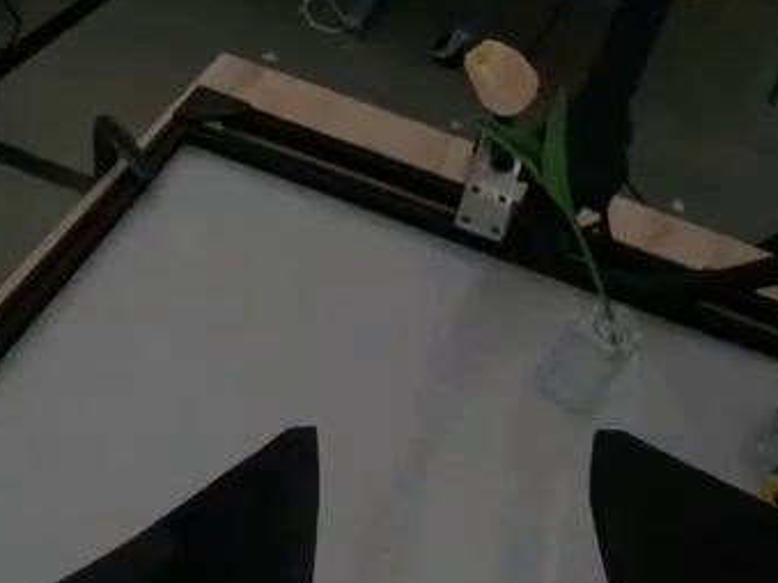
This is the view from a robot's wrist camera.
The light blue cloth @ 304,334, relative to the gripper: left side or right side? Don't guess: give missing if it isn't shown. missing
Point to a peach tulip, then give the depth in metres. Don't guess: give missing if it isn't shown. 501,76, 0.40 meters
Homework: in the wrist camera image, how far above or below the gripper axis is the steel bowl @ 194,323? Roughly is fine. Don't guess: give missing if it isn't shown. missing
